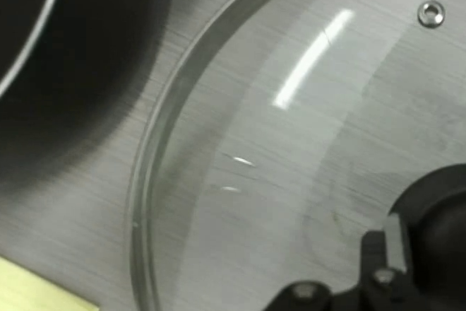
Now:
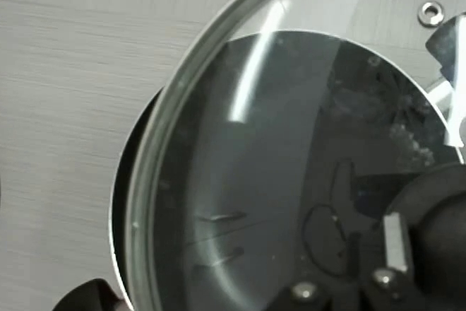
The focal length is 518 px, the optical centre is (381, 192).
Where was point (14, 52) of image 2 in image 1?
out of view
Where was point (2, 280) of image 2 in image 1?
out of view
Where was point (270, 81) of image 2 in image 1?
out of view
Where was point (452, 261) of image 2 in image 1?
moved
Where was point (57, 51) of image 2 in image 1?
out of view
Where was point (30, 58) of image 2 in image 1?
out of view
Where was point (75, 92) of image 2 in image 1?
out of view
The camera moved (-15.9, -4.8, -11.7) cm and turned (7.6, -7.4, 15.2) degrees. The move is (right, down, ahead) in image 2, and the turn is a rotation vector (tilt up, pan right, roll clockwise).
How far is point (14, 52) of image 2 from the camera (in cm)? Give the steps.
Same point in image 1: out of view, so can't triangulate
Estimated depth ≈ 50.0 cm
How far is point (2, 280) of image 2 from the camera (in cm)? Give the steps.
Same point in image 1: out of view, so can't triangulate
Estimated depth ≈ 49.3 cm
